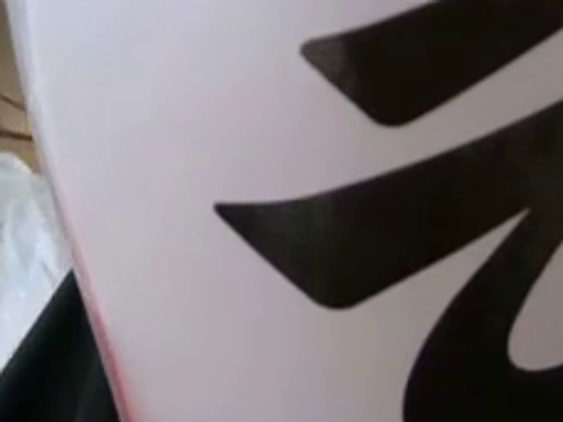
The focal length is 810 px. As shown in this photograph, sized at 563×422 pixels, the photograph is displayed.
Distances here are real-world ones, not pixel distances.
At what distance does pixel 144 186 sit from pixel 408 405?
0.028 m

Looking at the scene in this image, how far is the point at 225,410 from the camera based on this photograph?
7.0 centimetres

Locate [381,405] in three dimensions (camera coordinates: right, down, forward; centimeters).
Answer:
(0.8, 1.6, 6.6)

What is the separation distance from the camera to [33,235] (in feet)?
1.449

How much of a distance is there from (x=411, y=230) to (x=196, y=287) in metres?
0.018

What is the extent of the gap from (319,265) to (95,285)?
2.3 cm

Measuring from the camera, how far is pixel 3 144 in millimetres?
792

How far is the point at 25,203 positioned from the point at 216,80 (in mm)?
424

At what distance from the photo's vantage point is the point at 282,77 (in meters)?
0.055

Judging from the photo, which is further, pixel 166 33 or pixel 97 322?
pixel 97 322

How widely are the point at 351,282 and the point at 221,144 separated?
1.4 cm

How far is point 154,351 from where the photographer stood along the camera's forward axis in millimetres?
71

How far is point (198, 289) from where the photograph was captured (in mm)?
65

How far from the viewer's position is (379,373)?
0.065 m

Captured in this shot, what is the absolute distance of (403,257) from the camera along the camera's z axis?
6.0cm

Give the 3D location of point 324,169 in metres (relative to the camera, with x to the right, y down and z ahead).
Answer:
(0.003, -0.003, 0.057)

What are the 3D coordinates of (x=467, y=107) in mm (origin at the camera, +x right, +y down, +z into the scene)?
(13, -7, 55)

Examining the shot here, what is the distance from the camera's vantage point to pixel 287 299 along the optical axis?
63mm
